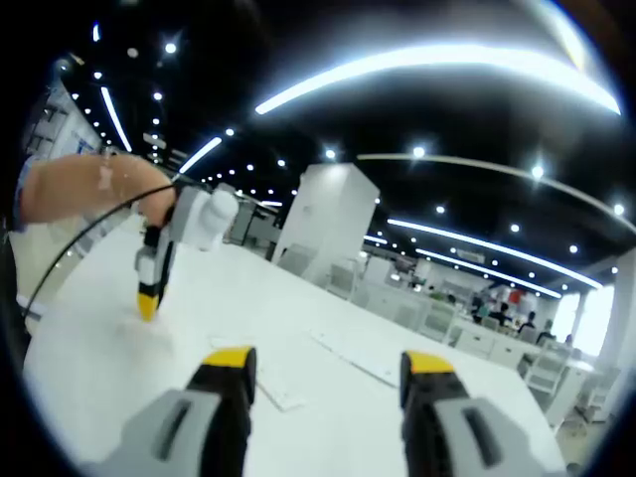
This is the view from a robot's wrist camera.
<question>Check whether the surface at 378,249 lies at a greater depth than the surface at 350,319.</question>
<answer>Yes</answer>
<question>depth from camera for the surface at 432,266
Report lengths in meters.</question>
<answer>Around 4.86 m</answer>
<question>Which is at less depth: the surface at 410,93 or the surface at 367,117?</question>
<answer>The surface at 410,93</answer>
